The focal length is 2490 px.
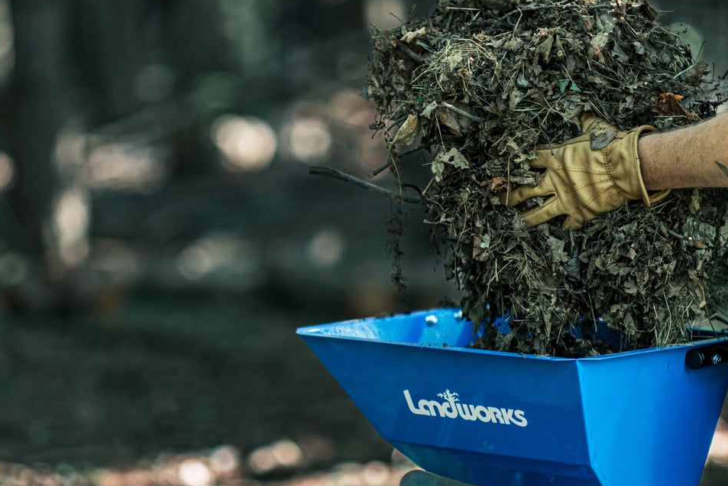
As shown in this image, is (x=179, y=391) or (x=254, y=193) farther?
(x=254, y=193)

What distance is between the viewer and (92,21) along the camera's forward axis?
45.0m

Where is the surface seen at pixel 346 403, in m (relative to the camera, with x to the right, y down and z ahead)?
(-0.13, 1.15, 17.81)

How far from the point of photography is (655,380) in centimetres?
534

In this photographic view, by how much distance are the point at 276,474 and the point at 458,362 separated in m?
9.19

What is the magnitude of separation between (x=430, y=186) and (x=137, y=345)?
15.2 m

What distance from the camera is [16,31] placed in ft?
76.7

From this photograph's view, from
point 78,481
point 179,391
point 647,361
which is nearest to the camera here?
point 647,361

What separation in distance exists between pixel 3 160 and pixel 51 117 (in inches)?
584

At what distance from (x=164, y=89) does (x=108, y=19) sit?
7.51 ft

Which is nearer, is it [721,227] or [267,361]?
[721,227]

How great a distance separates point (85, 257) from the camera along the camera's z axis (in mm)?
23503

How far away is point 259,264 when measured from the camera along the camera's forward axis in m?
24.4

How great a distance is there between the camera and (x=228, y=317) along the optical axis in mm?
22556

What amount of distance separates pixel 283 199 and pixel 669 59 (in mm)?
26840

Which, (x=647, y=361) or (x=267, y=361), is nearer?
(x=647, y=361)

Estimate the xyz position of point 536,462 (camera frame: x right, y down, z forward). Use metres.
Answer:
(0.37, 0.48, 5.38)

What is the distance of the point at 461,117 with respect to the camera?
5.54 metres

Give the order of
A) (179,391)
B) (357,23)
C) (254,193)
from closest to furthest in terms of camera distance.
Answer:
(179,391) < (254,193) < (357,23)

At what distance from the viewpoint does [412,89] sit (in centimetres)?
575

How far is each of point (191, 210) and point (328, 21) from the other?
39.9 m

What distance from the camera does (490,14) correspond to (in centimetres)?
590

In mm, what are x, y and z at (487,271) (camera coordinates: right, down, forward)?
(283, 65, 5679)
